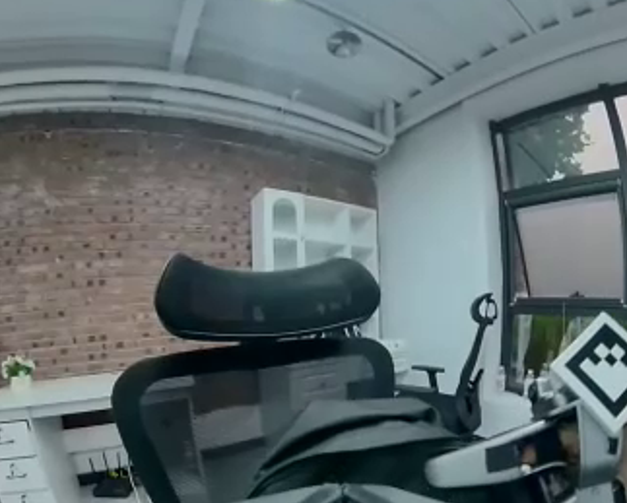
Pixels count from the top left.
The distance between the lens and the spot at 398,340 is 1.966 m.
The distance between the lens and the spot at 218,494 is 0.367 m.
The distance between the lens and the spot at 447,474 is 0.155 m.
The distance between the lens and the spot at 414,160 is 2.517 m.
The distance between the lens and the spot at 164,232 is 1.915 m.
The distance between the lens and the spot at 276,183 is 2.402 m.
